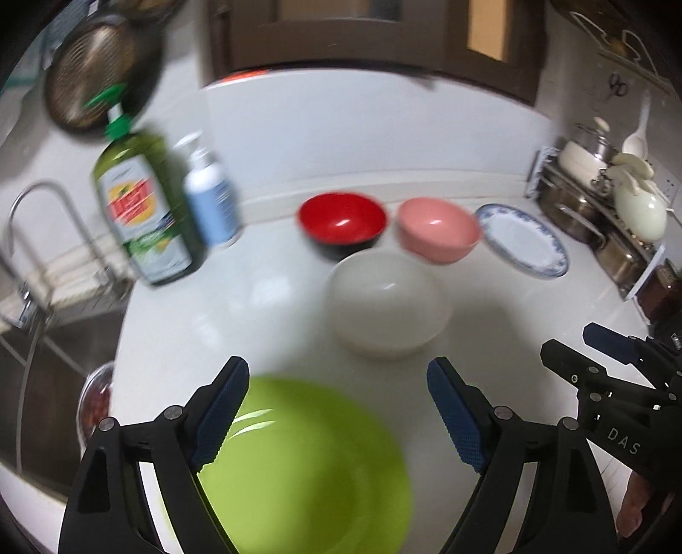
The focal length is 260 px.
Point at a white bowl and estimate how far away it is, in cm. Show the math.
Pixel: (387, 304)
Edge pixels: (352, 254), (417, 349)
Size in the image = √((417 - 352)² + (349 - 254)²) = 115 px
Actual size ≈ 12.0 cm
Depth = focal length × actual size / size in the image = 260 × 12.0 / 115 = 27.1 cm
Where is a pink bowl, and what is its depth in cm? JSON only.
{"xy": [437, 229], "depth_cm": 37.6}
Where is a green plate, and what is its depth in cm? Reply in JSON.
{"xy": [306, 474], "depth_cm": 17.7}
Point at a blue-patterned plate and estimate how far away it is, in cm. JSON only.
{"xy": [522, 239], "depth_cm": 40.0}
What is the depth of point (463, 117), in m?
0.360
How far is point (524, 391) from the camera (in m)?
0.217
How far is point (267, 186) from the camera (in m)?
0.381
